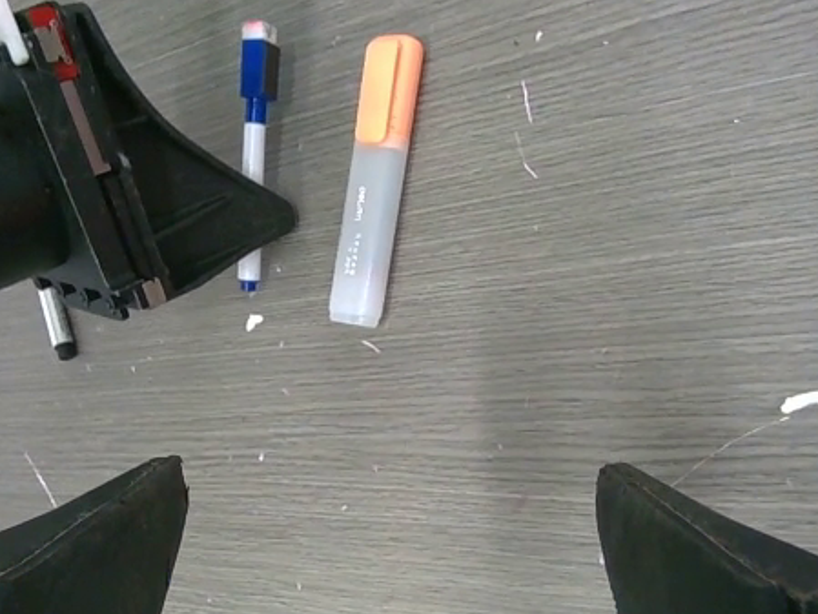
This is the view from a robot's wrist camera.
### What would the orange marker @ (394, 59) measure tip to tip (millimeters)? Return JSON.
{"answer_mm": 114}

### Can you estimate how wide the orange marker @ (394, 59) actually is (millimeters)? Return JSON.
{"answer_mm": 22}

